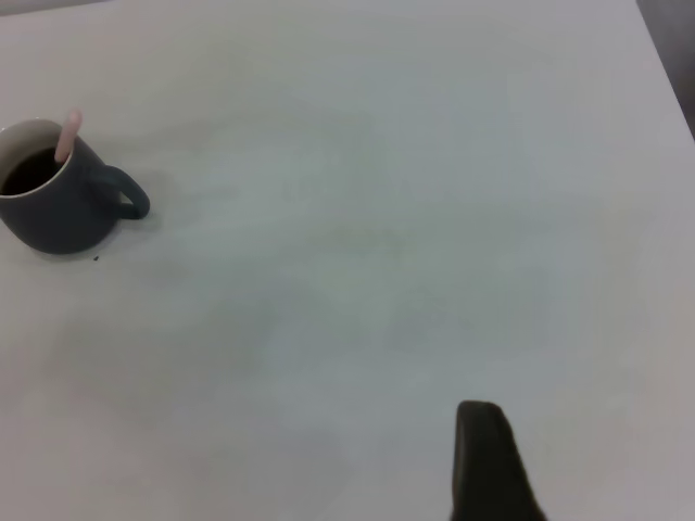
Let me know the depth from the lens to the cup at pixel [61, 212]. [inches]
about 20.5 in

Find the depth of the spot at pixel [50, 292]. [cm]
about 55.5 cm

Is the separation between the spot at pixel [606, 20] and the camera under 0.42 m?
no

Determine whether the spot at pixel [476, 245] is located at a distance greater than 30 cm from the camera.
yes

